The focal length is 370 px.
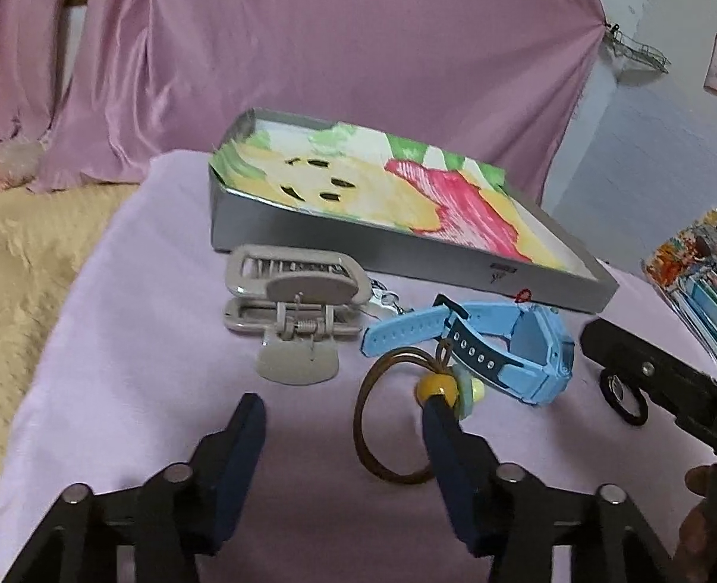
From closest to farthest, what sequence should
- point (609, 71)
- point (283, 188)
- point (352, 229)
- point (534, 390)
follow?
point (534, 390), point (352, 229), point (283, 188), point (609, 71)

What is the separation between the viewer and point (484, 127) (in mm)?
1033

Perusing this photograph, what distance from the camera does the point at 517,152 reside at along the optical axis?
110.8 cm

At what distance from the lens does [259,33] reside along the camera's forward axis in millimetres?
742

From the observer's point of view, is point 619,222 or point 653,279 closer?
point 653,279

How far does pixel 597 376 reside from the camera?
0.740ft

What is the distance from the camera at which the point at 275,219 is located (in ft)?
0.60

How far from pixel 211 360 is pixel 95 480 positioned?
0.222ft

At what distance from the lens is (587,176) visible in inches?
49.27

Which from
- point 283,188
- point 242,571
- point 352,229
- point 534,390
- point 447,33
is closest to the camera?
point 242,571

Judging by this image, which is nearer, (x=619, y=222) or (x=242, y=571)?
(x=242, y=571)

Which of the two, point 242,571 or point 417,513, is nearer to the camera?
point 242,571

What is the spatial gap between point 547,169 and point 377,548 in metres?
1.41

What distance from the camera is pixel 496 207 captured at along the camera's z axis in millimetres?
423

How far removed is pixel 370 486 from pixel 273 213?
0.13 metres

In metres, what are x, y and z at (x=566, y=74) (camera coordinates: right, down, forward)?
(0.715, -0.751, 0.940)

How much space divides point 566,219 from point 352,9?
1.16 meters

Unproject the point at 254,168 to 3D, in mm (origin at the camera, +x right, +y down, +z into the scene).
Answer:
(-86, -103, 286)

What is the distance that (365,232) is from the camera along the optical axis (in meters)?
0.20

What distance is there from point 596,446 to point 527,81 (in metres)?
1.18

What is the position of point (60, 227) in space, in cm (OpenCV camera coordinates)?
(-56.0, -13.0, 51.6)

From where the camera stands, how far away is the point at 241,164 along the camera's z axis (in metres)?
0.27

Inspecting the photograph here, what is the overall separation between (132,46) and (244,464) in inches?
38.93
